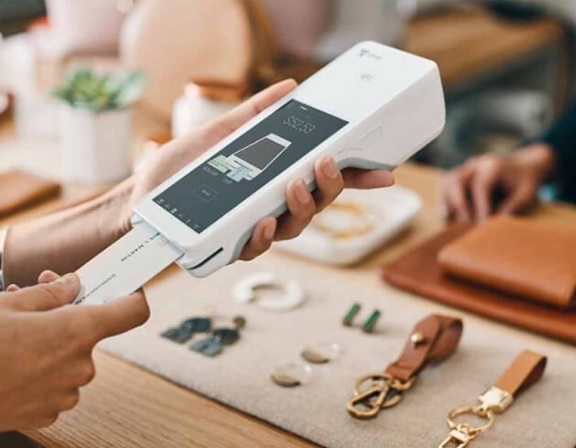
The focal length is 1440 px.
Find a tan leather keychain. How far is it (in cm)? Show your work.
Location: (406, 366)
Edges: (352, 415), (459, 319)
Span in pixels = √((459 - 352)² + (415 - 319)²) = 144 px
Actual span ≈ 11.7 cm
Distance = focal length × actual span / span in pixels = 1440 × 11.7 / 144 = 117.0 cm
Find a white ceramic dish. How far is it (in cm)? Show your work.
Location: (359, 246)
Edges: (283, 250), (419, 197)
Span in pixels = √((419 - 283)² + (250 - 197)²) = 146 px
Actual span ≈ 14.4 cm
Distance = focal length × actual span / span in pixels = 1440 × 14.4 / 146 = 142.0 cm
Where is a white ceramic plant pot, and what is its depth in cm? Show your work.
Location: (95, 144)
Edges: (88, 110), (102, 182)
Span in pixels = √((102 - 88)² + (182 - 110)²) = 73 px
Actual span ≈ 8.0 cm
Distance = focal length × actual span / span in pixels = 1440 × 8.0 / 73 = 157.8 cm
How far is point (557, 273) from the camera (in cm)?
127.1
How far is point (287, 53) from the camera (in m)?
1.938
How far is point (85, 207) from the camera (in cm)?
124.1
